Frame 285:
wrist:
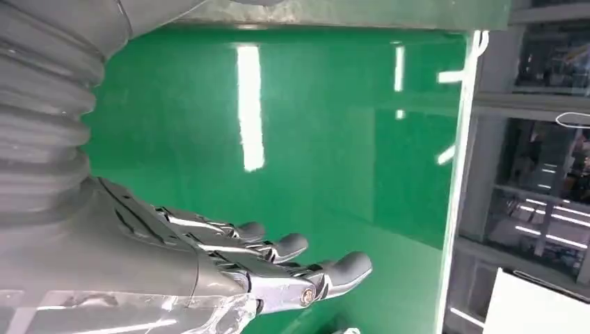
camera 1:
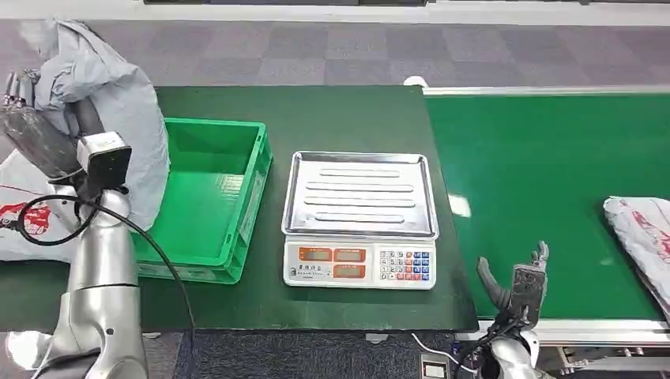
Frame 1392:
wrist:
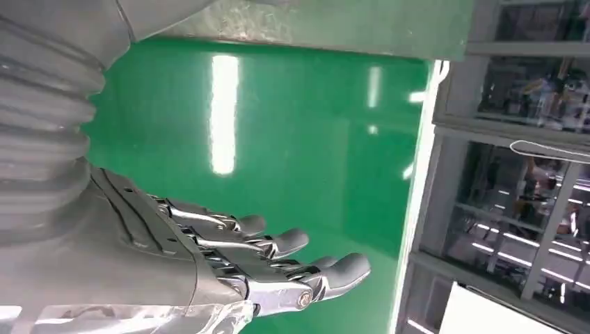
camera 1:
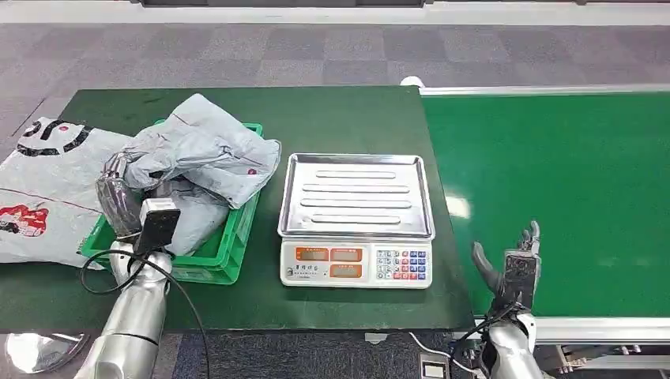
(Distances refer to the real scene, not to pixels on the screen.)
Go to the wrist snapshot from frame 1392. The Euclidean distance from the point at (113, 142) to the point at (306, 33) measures 18.2 centimeters.
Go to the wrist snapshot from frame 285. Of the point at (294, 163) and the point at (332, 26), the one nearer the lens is the point at (332, 26).
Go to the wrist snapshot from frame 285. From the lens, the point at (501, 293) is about 199.6 centimeters away.
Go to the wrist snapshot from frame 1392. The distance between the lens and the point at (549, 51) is 174.0 centimeters.
